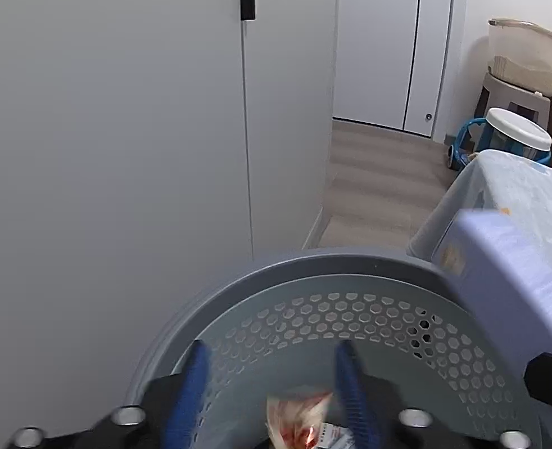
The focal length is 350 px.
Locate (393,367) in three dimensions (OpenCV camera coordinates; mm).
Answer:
(109, 128, 285)

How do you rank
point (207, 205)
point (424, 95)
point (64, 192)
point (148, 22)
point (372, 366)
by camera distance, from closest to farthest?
point (64, 192) < point (148, 22) < point (372, 366) < point (207, 205) < point (424, 95)

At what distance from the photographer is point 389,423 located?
0.07 meters

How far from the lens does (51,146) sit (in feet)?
0.56

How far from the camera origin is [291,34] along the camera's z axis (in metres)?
0.49

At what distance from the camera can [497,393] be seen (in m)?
0.19

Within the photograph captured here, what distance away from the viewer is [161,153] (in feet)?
0.91

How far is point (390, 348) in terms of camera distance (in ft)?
0.92

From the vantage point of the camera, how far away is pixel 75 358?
21.2 cm

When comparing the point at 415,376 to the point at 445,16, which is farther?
the point at 445,16

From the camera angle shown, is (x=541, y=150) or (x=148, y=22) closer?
(x=148, y=22)

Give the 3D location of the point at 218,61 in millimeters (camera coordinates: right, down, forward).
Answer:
(-57, -169, 325)

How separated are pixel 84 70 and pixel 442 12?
172.0cm

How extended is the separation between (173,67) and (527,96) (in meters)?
1.45

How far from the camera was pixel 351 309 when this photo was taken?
10.75 inches

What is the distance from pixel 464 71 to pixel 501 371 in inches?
66.67

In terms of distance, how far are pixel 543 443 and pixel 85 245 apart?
0.33m

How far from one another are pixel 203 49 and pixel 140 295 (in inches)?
9.26

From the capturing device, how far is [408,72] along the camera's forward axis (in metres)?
1.55

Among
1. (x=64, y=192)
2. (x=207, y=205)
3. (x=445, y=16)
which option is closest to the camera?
(x=64, y=192)

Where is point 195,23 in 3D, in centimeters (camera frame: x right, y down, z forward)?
(-7.0, -18.5, 27.1)

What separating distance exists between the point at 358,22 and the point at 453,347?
1.70 meters

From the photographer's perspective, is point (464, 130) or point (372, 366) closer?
point (372, 366)
